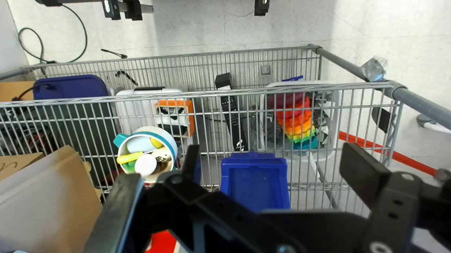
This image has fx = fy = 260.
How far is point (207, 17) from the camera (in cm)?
116.4
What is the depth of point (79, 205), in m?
0.66
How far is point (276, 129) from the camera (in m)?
1.06
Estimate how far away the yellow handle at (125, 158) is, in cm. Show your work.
Physical size ~ 5.5 cm
Opposite edges: (116, 160), (141, 155)
Size in the image = sqrt((141 - 116)**2 + (160 - 155)**2) = 25 px
Depth = focal length * physical size / size in the image = 260 * 5.5 / 25 = 57.2 cm
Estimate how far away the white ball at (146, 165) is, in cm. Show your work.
Physical size ~ 4.3 cm
Opposite edges: (137, 159), (154, 170)
Size in the image = sqrt((154 - 137)**2 + (170 - 159)**2) = 20 px
Depth = focal length * physical size / size in the image = 260 * 4.3 / 20 = 55.9 cm
